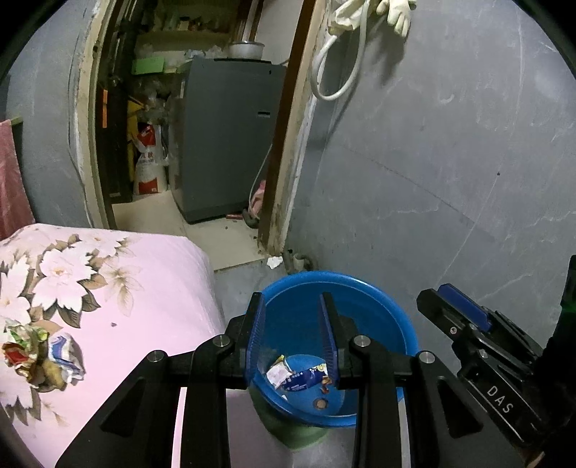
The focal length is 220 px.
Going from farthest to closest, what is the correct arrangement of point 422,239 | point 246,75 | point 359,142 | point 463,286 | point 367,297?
1. point 246,75
2. point 359,142
3. point 422,239
4. point 463,286
5. point 367,297

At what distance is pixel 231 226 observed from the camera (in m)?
1.176

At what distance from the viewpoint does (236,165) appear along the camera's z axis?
3.474ft

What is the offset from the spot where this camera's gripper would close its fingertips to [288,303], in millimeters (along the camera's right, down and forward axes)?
(0, 76, 261)

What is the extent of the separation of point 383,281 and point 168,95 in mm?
1565

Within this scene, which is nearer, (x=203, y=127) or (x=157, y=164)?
(x=203, y=127)

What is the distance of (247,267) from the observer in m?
0.960

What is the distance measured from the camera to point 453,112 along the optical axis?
14.41 inches

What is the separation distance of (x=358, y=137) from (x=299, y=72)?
319 millimetres

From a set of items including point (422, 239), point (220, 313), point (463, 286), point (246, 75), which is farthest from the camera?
point (246, 75)

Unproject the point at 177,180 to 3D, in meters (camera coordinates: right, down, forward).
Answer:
(-0.606, -0.335, 1.055)

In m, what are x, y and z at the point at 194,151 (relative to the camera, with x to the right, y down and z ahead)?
(-0.436, -0.418, 0.886)

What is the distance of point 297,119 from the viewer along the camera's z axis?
69.9 centimetres

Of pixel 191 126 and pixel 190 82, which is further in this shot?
pixel 191 126

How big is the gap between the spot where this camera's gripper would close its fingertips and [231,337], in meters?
0.055

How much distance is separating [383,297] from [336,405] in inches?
11.56

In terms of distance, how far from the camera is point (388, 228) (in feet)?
2.079

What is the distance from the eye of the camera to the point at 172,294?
0.699 feet

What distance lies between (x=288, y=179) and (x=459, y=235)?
62.7cm

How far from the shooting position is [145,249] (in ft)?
0.817

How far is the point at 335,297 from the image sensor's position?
15.88 inches

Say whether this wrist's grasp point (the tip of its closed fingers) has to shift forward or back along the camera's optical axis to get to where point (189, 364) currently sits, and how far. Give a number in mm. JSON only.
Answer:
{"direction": "back", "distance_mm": 62}

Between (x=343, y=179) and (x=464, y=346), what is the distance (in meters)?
0.733

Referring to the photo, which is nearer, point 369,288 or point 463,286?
point 369,288

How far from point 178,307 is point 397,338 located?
1.081ft

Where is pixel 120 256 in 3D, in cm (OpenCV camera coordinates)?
(-21.1, 1.8, 21.7)

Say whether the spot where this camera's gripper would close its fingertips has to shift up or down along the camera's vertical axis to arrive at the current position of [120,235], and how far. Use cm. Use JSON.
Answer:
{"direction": "up", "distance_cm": 4.4}
